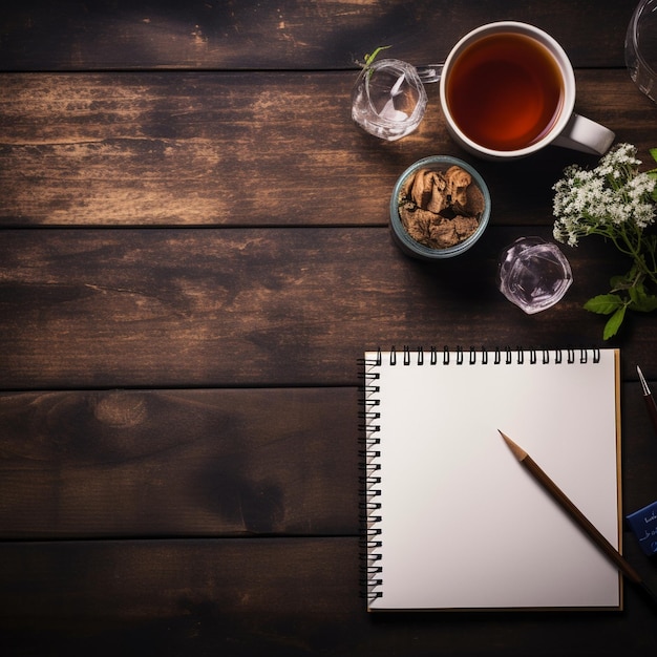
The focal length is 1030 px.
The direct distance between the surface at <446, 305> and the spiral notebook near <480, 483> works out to 11.7 cm.
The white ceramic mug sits 64.6 cm from the camera.
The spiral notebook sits 66.8 cm from the camera.
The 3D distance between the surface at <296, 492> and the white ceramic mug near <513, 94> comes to 29.0 cm.
